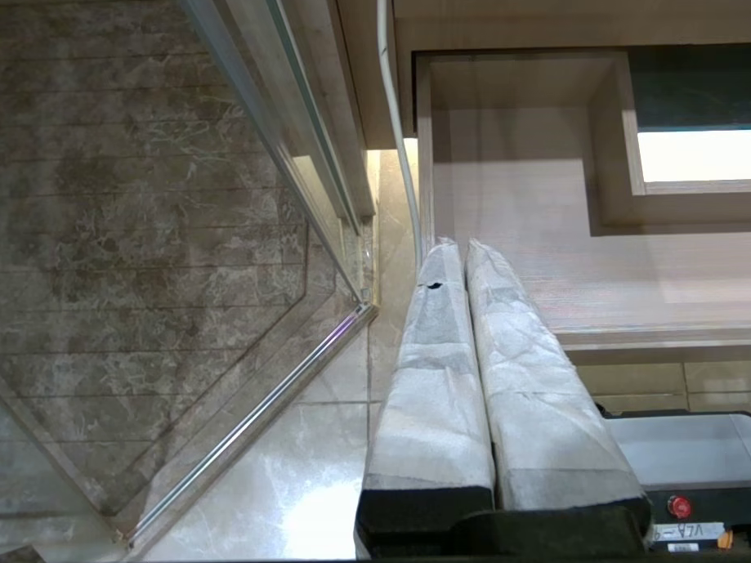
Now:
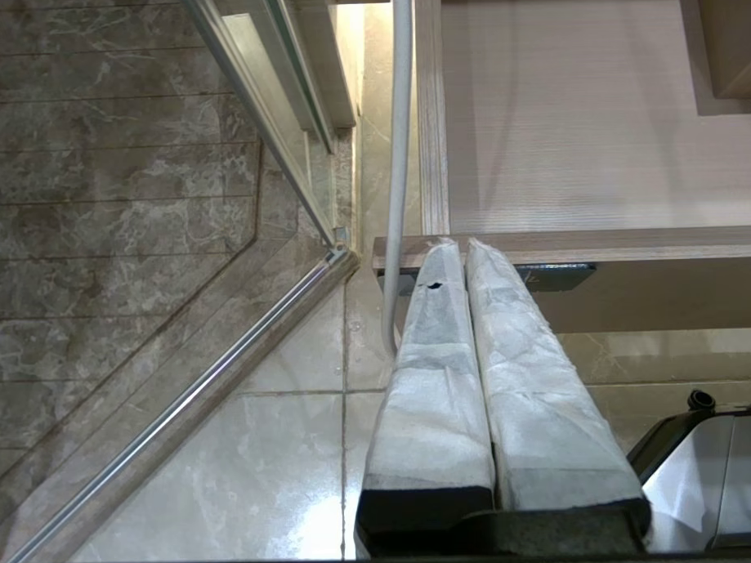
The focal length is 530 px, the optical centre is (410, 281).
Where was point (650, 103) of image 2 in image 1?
[565, 227]
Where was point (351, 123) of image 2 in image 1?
[372, 212]
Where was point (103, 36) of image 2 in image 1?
[190, 142]
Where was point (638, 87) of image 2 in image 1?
[558, 217]
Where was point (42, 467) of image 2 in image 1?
[161, 454]
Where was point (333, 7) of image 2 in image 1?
[367, 154]
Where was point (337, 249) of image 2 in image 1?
[363, 304]
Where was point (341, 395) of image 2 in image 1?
[366, 404]
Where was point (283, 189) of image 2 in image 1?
[323, 258]
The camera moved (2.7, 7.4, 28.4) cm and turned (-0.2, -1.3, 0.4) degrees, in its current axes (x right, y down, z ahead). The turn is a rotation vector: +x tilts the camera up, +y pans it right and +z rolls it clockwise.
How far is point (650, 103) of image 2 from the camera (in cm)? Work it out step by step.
Match in image 1: (565, 227)
Lens distortion: small
With the camera's turn undone = (565, 227) rotated by (0.2, 1.3, -0.4) degrees = (578, 224)
Shift in y = 224 - 103 = 121 px
Pixels from centre = 224 - 281 = -57 px
Depth = (focal length × move down - pixels from centre × move ahead) / shift = (530 × 7.4 - (-57) × 28.4) / 121 = (3922 - (-1618.8)) / 121 = 5540.8 / 121 = 45.8 cm
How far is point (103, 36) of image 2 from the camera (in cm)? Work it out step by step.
Match in image 1: (190, 142)
Lens distortion: small
With the camera's turn undone = (190, 142) rotated by (0.2, 1.3, -0.4) degrees = (203, 143)
Shift in y = 143 - 36 = 107 px
Pixels from centre = 143 - 281 = -138 px
Depth = (focal length × move down - pixels from centre × move ahead) / shift = (530 × 7.4 - (-138) × 28.4) / 107 = (3922 - (-3919.2)) / 107 = 7841.2 / 107 = 73.3 cm
